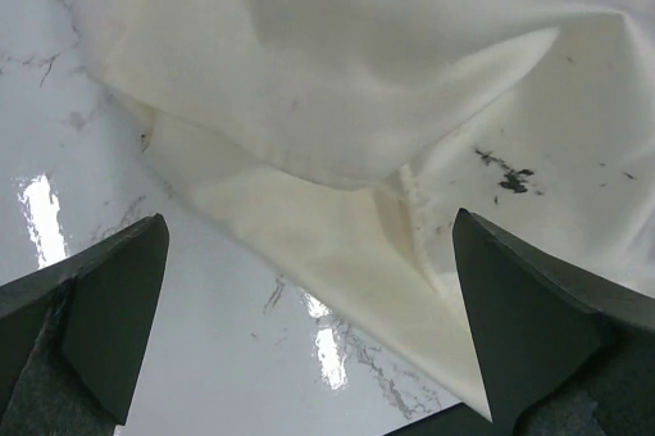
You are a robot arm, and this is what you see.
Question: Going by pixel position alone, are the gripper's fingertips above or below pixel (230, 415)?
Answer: above

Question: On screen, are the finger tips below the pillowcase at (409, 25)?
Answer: yes

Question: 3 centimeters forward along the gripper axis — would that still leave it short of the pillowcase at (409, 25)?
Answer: yes

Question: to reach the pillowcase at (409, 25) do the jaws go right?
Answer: yes

